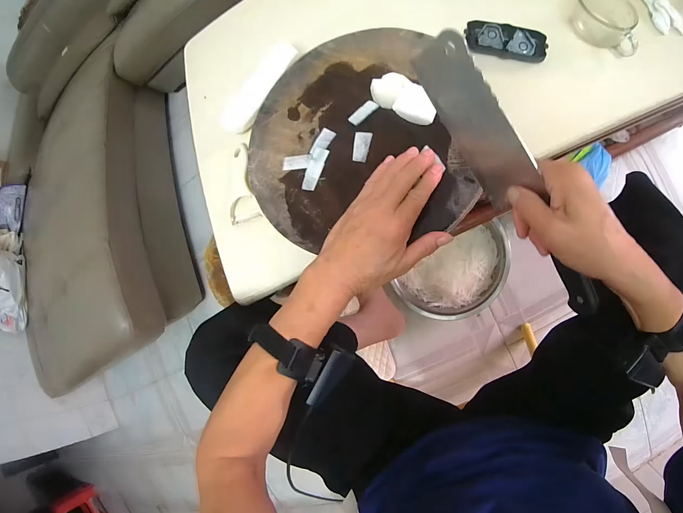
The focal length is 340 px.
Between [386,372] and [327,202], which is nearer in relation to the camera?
[327,202]

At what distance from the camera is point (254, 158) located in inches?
16.69

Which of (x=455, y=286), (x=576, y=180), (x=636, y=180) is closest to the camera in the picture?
(x=576, y=180)

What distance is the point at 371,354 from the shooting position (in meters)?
0.848

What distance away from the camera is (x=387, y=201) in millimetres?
321

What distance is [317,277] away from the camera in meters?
0.330

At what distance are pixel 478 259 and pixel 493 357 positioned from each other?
261 mm

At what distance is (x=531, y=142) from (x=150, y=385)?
163.0cm

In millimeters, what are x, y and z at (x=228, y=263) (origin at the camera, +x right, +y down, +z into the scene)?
(-168, 10, 478)

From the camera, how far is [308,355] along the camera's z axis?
0.316 meters

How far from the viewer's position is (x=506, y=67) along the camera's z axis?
34.9 cm

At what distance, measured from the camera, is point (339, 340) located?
541mm

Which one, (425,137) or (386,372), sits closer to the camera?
(425,137)

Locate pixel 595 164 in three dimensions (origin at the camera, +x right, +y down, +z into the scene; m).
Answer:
(0.556, -0.208, 0.564)

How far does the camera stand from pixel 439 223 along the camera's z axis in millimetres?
334

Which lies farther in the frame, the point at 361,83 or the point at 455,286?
the point at 455,286

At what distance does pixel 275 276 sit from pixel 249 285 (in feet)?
0.154

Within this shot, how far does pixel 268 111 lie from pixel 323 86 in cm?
8.2

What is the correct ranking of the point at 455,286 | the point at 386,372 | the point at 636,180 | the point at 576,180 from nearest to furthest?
the point at 576,180, the point at 636,180, the point at 455,286, the point at 386,372

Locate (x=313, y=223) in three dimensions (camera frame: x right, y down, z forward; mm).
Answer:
(-32, -37, 385)

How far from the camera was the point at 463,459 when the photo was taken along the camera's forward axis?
303 millimetres

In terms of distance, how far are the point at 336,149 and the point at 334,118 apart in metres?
0.044

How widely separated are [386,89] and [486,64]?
0.155 m
